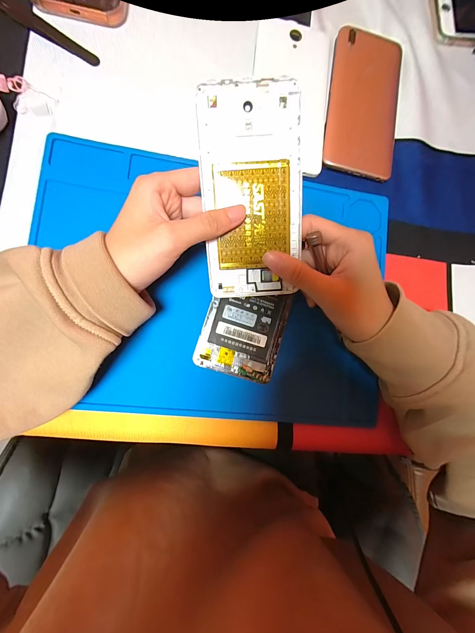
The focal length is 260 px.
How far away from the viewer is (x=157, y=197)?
0.175 meters

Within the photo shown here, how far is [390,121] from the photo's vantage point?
10.61 inches

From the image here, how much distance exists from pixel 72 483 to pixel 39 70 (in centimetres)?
53.3

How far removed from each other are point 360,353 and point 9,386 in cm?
25.7

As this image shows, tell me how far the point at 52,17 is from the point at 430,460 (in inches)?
20.46

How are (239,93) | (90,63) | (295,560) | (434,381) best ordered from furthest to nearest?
(295,560) → (90,63) → (434,381) → (239,93)

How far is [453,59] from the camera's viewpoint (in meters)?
0.290

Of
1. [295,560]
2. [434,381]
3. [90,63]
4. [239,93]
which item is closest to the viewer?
[239,93]

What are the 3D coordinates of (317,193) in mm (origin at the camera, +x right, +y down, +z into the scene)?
(80, -122, 260)

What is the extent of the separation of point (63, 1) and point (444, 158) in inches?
15.52

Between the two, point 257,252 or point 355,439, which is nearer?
point 257,252

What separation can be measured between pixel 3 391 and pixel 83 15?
324 millimetres

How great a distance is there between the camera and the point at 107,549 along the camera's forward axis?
0.186 meters

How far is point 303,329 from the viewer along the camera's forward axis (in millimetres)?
245

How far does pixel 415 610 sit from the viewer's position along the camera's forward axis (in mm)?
228

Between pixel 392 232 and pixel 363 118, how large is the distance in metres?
0.119

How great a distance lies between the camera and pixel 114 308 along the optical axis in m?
0.169

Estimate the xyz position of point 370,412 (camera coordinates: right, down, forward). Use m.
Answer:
(0.126, 0.091, 0.247)

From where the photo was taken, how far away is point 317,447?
237mm

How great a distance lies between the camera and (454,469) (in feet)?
0.757

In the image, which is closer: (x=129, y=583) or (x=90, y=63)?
(x=129, y=583)

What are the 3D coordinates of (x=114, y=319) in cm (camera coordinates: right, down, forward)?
(-8.1, 0.2, 17.3)
